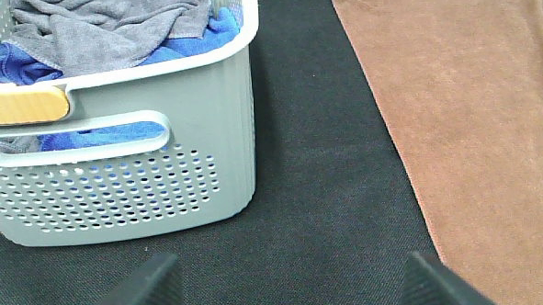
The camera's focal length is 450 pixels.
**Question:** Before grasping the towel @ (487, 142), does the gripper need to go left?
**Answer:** No.

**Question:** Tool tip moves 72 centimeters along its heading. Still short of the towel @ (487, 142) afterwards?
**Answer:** No.

